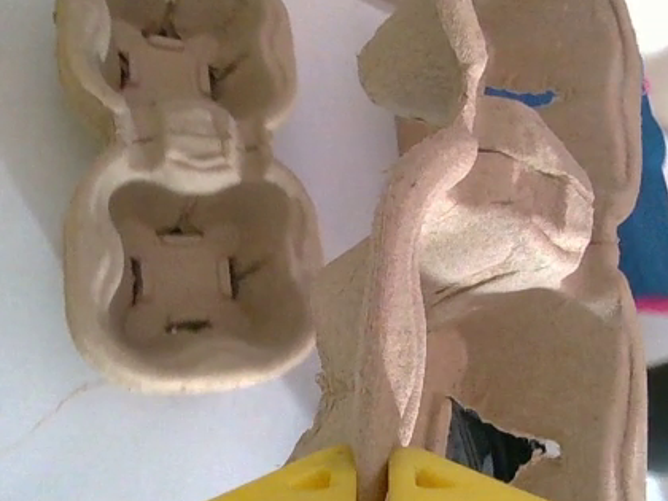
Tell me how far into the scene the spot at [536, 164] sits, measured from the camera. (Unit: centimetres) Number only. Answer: 13.4
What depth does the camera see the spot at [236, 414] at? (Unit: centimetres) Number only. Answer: 31.3
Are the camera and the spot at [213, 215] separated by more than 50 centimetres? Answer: No
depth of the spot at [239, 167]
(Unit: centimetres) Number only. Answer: 28.4
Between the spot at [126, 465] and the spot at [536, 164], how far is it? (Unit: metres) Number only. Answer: 0.232
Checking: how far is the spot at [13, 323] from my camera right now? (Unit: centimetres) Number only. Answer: 28.0
